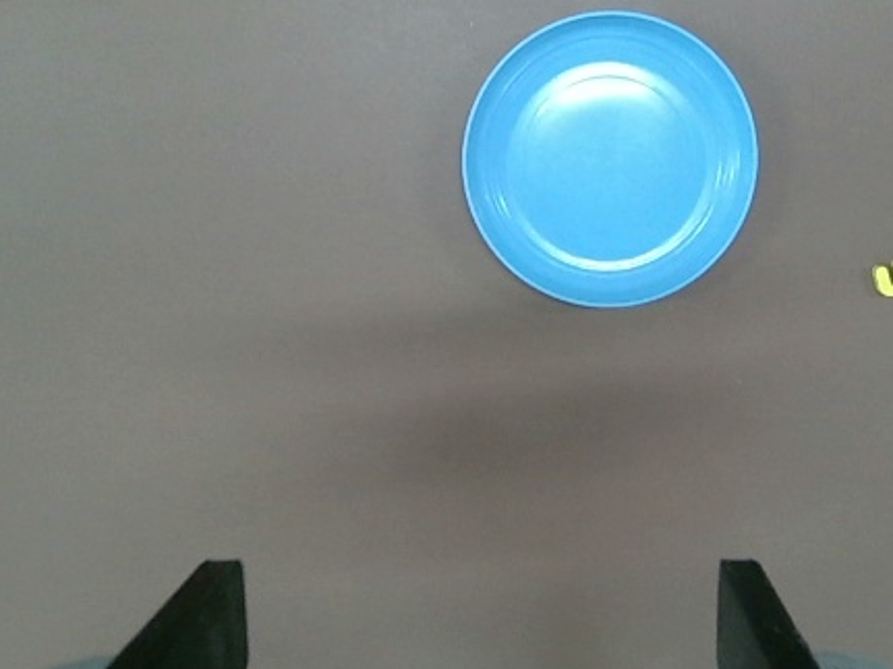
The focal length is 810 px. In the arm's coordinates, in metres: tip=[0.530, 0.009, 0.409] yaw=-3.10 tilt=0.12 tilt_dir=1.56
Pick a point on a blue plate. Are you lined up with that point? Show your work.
Blue plate: at (612, 160)
Spot straight below the gripper: (522, 243)
Error right in the image ≈ 0.063 m
Error up in the image ≈ 0.054 m
Image right, in the arm's axes = (cos(yaw), sin(yaw)) = (cos(-3.10), sin(-3.10)) = (-0.999, -0.042)
Image up, in the arm's axes = (-sin(yaw), cos(yaw)) = (0.042, -0.999)
Move = error right × image right + error up × image up = 0.063 × (-0.999, -0.042) + 0.054 × (0.042, -0.999) = (-0.061, -0.057) m
Goal = tip + move = (0.530, 0.009) + (-0.061, -0.057) = (0.469, -0.048) m
Distance to move = √((-0.061)² + (-0.057)²) = 0.083 m
Lined up (within 0.02 m)? 0.083 ≥ 0.02, so no
